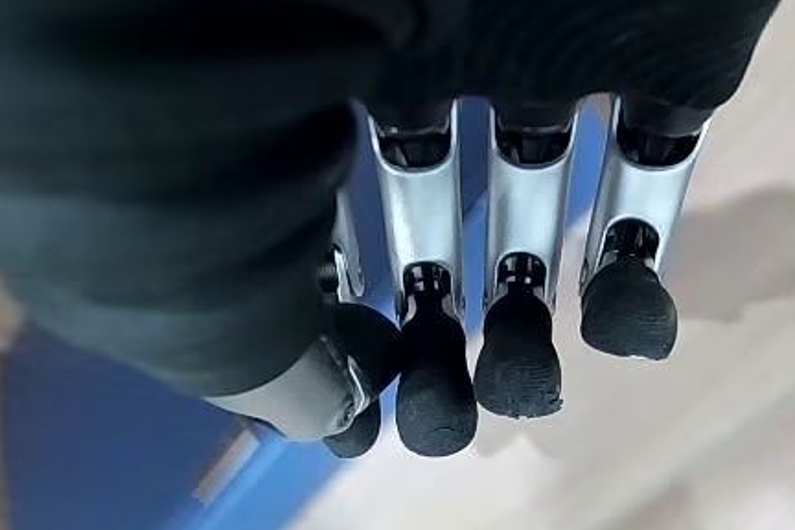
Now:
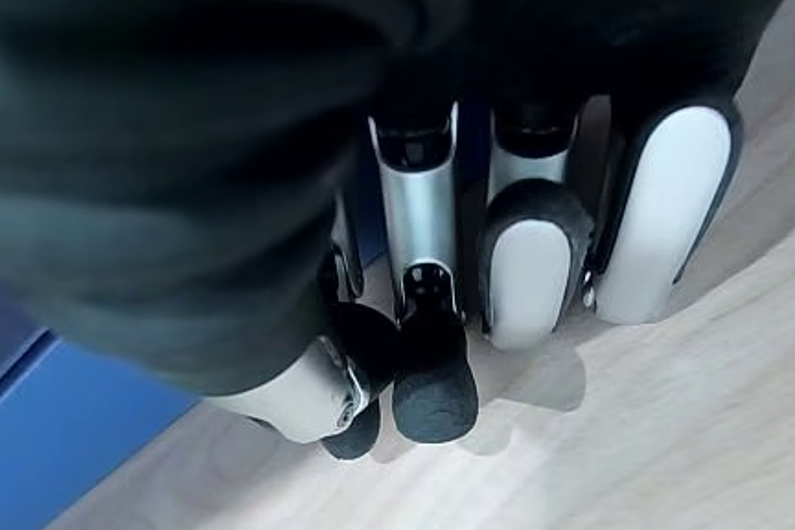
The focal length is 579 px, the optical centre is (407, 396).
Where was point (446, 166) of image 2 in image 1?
on the gripper
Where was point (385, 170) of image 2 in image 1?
on the gripper
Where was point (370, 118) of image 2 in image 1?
on the gripper
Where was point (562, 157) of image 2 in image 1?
on the gripper
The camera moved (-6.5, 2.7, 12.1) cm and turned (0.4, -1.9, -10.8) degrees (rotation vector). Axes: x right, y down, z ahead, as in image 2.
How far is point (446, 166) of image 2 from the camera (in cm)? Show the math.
Match in image 1: it moves with the camera, so can't triangulate
Depth by eye: about 10.8 cm
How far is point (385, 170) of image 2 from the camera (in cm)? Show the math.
Match in image 1: it moves with the camera, so can't triangulate
Depth by eye: about 10.9 cm
